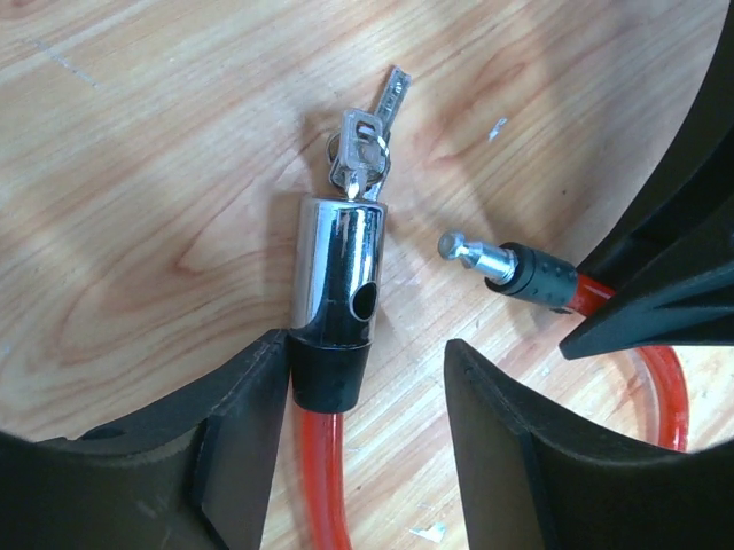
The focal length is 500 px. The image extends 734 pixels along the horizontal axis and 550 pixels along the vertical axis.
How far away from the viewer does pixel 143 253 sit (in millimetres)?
130

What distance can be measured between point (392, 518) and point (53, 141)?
0.553 feet

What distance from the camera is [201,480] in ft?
0.23

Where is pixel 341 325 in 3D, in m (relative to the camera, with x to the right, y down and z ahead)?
(-0.007, 0.014, 0.137)

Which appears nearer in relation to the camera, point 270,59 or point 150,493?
point 150,493

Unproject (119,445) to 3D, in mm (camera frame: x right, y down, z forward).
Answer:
(-31, 22, 62)

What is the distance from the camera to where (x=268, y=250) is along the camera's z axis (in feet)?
0.47

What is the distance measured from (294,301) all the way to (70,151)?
0.07m

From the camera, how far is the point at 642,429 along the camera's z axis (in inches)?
9.80

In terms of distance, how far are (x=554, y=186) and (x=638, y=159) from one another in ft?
0.15

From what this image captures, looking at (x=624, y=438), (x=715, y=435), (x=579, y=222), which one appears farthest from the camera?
(x=715, y=435)

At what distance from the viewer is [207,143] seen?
0.428 ft

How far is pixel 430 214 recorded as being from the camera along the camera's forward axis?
16.5cm

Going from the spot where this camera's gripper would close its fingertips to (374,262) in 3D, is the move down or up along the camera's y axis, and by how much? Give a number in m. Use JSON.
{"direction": "up", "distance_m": 0.023}

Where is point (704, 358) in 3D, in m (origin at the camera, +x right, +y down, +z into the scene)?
(0.179, 0.044, 0.259)

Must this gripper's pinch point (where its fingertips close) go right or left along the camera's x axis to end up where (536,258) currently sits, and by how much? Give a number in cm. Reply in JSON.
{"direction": "right", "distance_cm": 5.3}

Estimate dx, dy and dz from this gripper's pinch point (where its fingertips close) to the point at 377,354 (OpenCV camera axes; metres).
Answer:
(0.005, 0.007, 0.020)

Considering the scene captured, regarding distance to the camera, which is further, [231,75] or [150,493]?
[231,75]

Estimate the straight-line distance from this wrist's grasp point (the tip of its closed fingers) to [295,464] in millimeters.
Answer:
52

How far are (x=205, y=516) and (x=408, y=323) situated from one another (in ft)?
0.35

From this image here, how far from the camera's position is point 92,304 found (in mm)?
127

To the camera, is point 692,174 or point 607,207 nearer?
point 692,174

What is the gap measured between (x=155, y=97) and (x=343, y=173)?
5.1 centimetres

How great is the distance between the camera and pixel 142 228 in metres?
0.13

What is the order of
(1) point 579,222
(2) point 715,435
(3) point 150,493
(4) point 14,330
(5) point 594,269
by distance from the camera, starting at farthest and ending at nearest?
(2) point 715,435
(1) point 579,222
(5) point 594,269
(4) point 14,330
(3) point 150,493

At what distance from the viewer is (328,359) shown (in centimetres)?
13.8

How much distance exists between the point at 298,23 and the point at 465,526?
13.0 cm
